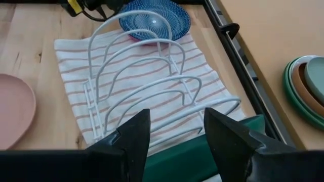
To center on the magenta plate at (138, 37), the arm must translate left.
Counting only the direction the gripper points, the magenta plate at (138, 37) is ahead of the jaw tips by 16.2 in.
